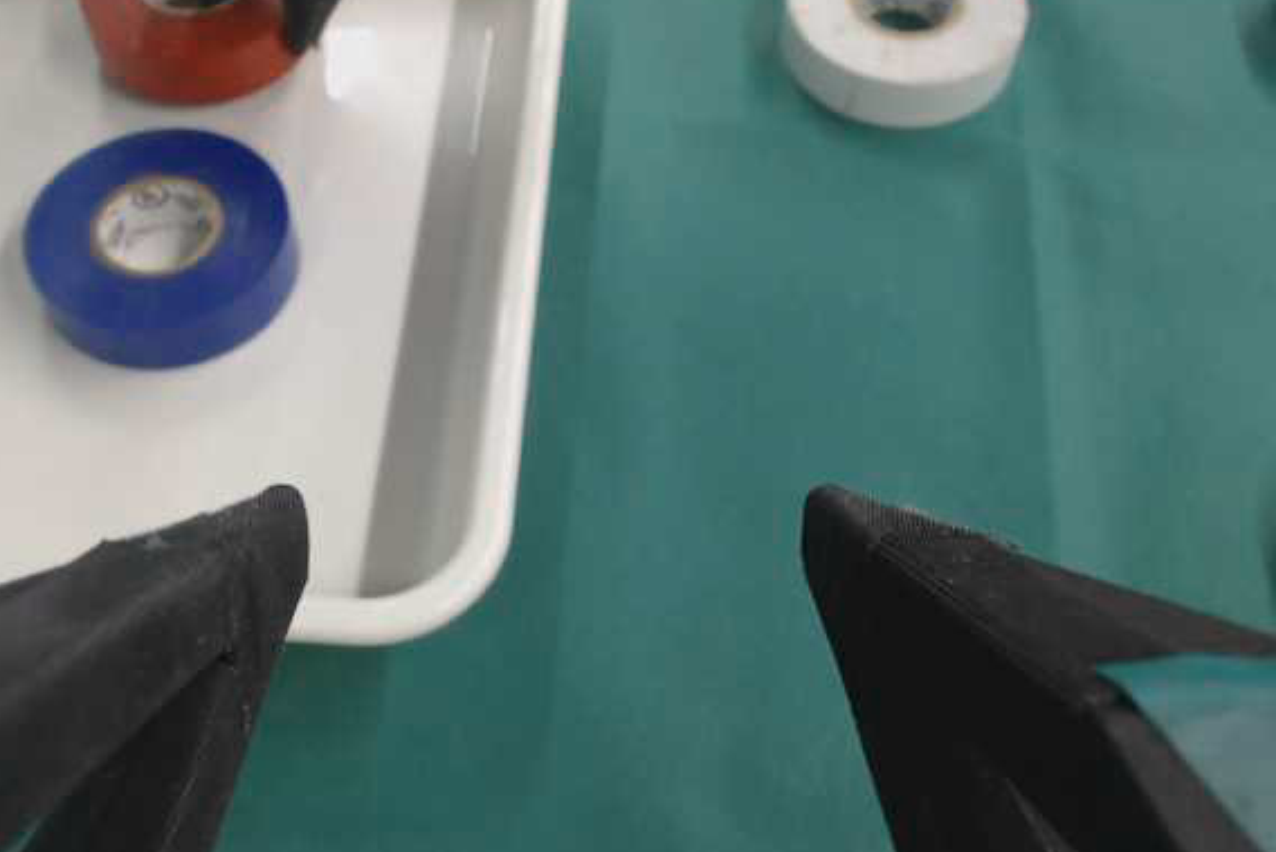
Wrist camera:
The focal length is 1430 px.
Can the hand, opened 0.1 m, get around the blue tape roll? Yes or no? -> Yes
